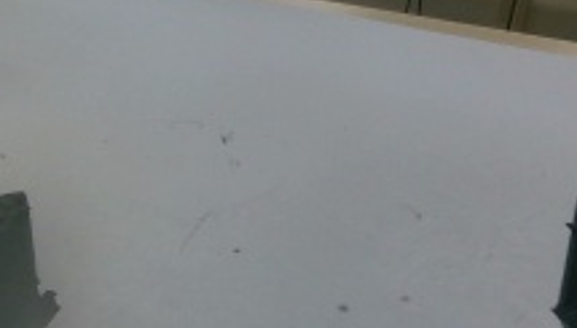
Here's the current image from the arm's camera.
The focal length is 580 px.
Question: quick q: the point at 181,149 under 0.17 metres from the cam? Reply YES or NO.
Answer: NO

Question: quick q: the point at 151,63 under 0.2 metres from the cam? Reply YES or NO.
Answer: NO

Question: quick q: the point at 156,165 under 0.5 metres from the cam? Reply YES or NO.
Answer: YES

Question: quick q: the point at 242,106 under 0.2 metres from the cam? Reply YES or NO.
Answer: NO

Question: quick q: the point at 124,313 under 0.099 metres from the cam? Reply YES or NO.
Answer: NO

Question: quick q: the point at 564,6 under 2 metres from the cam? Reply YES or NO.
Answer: YES

